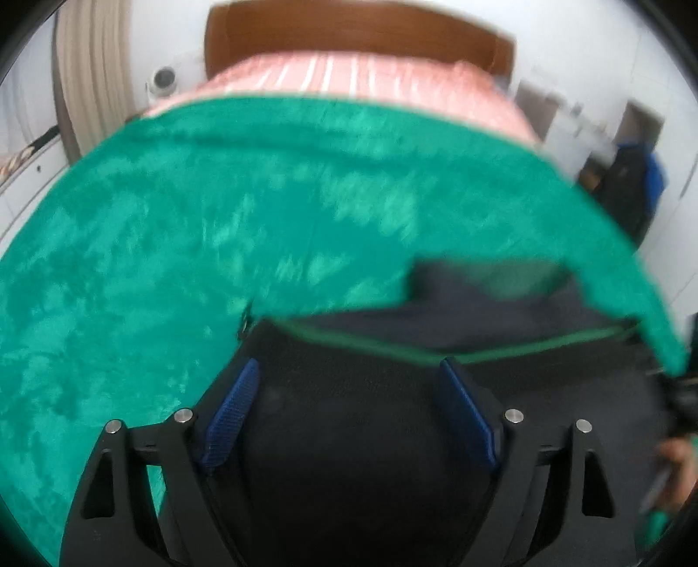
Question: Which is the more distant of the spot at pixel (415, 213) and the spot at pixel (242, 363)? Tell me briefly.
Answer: The spot at pixel (415, 213) is more distant.

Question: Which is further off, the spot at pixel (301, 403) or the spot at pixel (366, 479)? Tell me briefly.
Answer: The spot at pixel (301, 403) is the more distant one.

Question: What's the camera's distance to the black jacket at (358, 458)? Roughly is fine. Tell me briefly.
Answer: Close to 9 centimetres.

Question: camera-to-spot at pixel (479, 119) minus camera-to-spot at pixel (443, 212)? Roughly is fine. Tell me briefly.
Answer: Roughly 53 centimetres farther from the camera.

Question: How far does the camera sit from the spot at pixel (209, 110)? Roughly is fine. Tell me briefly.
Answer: Estimated at 50 centimetres.

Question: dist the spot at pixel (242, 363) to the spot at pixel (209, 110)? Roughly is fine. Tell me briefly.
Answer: roughly 69 centimetres

